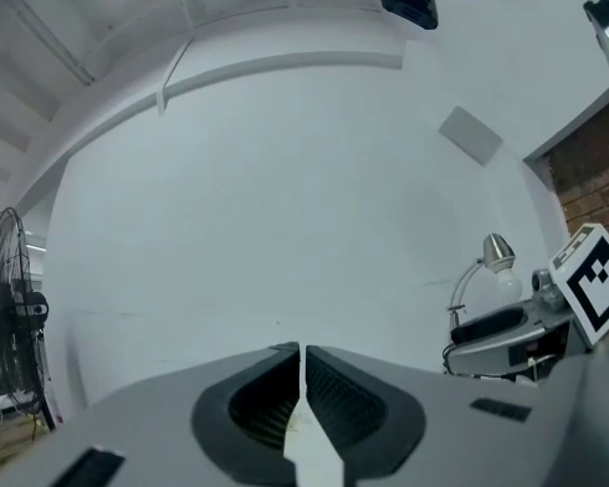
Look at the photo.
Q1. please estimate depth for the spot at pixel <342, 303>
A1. 0.467 meters.

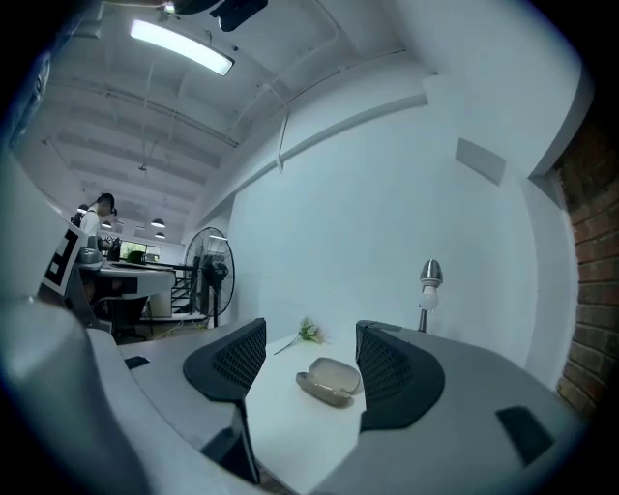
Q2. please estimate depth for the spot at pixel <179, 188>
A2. 3.586 meters.

